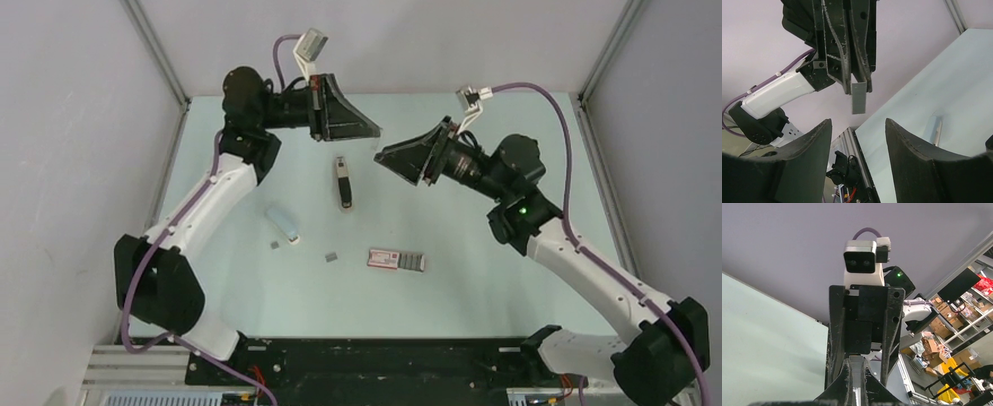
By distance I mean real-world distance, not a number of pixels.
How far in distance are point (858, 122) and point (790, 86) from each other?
1.856 ft

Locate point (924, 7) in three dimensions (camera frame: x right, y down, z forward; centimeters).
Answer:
(27.4, -40.1, 69.2)

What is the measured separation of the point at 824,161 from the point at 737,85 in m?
0.780

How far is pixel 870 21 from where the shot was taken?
21.3 centimetres

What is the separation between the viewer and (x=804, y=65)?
306 mm

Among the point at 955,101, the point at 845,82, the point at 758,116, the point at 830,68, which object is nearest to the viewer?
the point at 845,82

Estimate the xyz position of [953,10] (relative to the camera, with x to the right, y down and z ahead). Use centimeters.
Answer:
(40.9, -40.0, 70.9)

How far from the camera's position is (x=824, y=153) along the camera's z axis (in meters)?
0.112

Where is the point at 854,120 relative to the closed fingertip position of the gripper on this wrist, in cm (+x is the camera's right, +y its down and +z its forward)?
(-2.3, 7.5, 71.0)

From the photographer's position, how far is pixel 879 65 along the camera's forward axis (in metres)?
0.763

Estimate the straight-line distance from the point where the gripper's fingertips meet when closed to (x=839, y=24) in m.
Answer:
0.103

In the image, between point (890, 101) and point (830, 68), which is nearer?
point (830, 68)

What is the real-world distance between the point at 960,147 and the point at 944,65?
38.2cm

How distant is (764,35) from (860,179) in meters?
0.657

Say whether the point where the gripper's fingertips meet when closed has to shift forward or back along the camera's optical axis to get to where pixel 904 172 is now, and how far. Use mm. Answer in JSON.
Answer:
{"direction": "back", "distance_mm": 65}

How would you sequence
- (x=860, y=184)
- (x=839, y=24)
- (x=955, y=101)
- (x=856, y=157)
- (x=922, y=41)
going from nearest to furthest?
(x=839, y=24) < (x=955, y=101) < (x=860, y=184) < (x=856, y=157) < (x=922, y=41)

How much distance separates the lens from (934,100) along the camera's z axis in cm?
60.6

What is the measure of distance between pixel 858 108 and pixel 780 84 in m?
0.248

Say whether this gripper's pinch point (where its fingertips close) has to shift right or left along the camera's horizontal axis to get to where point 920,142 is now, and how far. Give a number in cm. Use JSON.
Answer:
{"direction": "right", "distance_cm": 3.4}

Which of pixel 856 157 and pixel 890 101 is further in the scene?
pixel 890 101

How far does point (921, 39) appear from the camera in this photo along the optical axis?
29.47 inches

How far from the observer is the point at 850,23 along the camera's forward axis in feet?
0.571

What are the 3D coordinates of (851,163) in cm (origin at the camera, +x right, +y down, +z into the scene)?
(-3.0, 24.2, 65.6)

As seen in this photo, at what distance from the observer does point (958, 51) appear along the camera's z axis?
684mm

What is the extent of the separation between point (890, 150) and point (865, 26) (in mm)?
129

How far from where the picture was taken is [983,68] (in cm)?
54.4

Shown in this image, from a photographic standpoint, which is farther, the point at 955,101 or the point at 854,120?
the point at 854,120
